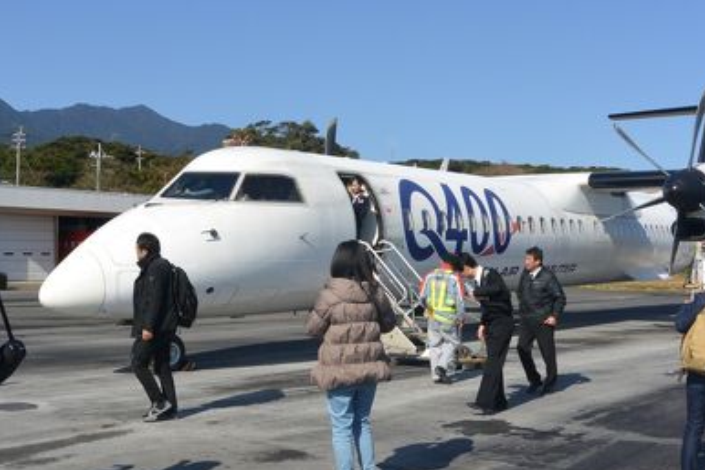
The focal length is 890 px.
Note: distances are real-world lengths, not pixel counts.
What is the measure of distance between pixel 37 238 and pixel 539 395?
39694 mm

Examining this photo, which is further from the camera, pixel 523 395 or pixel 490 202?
pixel 490 202

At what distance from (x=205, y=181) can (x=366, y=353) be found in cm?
722

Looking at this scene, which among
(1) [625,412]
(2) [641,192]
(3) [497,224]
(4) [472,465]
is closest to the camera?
(4) [472,465]

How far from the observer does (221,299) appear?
11642 mm

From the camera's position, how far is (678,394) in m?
10.4

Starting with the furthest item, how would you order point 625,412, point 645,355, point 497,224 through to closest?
point 497,224 > point 645,355 > point 625,412

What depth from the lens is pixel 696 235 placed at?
64.1ft

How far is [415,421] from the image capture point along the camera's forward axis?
28.0ft

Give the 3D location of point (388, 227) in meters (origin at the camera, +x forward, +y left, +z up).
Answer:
(14.32, -0.58, 0.12)

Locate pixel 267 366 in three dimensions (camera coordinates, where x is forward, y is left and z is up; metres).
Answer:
(12.42, 1.17, -1.82)

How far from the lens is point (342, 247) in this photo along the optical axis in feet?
20.1

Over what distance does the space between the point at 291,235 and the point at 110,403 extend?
12.8 feet

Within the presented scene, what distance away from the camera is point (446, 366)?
11.0 m

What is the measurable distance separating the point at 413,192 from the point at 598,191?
732cm

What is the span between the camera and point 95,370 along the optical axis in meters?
12.3

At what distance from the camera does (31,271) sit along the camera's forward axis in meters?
45.6

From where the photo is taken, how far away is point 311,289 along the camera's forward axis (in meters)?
12.9

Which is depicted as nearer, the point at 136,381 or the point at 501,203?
the point at 136,381

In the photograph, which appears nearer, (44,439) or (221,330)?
(44,439)

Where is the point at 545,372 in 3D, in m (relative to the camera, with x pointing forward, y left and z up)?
(11.77, -2.57, -1.83)

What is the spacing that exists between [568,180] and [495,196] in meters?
3.46

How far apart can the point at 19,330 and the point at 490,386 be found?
13.5 meters
